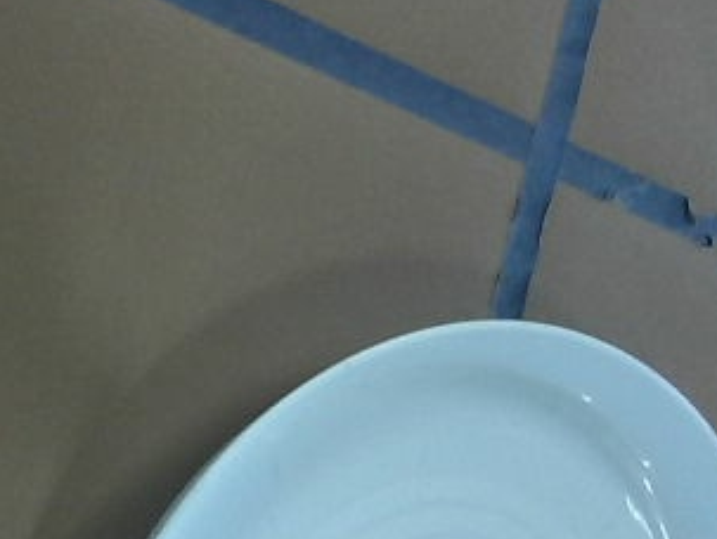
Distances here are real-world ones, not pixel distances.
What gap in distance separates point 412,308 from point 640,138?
0.080m

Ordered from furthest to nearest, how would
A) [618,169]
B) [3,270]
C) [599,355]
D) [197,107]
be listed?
[618,169] > [599,355] > [197,107] > [3,270]

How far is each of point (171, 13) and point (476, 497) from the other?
0.127 m

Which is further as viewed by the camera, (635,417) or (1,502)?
(635,417)

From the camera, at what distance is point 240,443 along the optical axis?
0.206 meters

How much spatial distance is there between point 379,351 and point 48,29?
9.0 centimetres

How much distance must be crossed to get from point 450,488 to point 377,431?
0.026 meters

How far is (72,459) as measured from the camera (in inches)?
8.16

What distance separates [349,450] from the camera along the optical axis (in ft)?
0.769

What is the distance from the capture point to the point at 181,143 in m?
0.218

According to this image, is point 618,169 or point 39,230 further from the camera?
point 618,169

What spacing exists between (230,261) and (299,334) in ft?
0.073

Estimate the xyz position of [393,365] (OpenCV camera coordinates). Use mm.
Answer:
(7, 20, 228)

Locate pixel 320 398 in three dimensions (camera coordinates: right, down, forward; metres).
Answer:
(-0.008, 0.026, 0.219)

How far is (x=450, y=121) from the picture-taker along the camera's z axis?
0.254 meters

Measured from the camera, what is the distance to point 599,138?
27.8cm

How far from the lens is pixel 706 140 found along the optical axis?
0.975ft

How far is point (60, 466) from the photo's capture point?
20.6 centimetres

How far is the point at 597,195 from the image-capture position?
27.8cm

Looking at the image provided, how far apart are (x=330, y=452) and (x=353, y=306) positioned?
3.2 centimetres

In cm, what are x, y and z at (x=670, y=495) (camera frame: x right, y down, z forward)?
(7.5, 5.5, 28.0)

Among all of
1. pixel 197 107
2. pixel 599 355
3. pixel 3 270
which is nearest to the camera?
pixel 3 270
